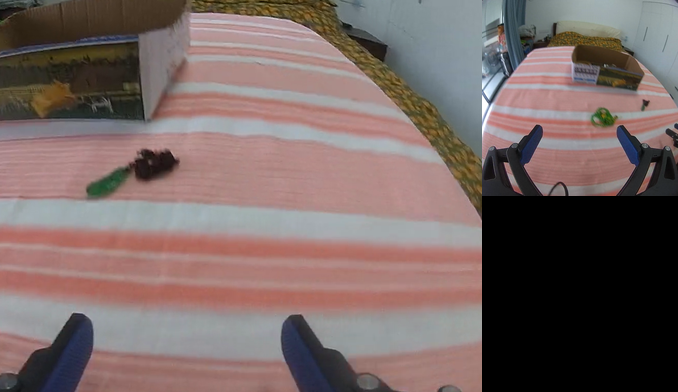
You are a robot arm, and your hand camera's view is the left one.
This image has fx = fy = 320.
The real-world distance between the orange-and-white striped cloth near <243, 246> and the open cardboard box near <68, 82> is approximately 22 centimetres.
The segment joining the green pendant near <140, 169> and the spot at pixel <35, 276> has a length of 11 centimetres.
distance from the spot at pixel <350, 378> to the spot at pixel <185, 126> is roughly 25 centimetres
The difference in camera distance, the green pendant near <140, 169> minus the orange-and-white striped cloth near <243, 246>, is 3 centimetres.
Going straight from the spot at pixel <59, 133> to the spot at pixel <217, 158> covers 15 centimetres.
Between the spot at pixel <435, 70> and the open cardboard box near <68, 82>, the nearer to the camera turns out to be the open cardboard box near <68, 82>.
The real-world distance between the spot at pixel <386, 22> and the spot at pixel <435, 70> is approximately 80 centimetres.
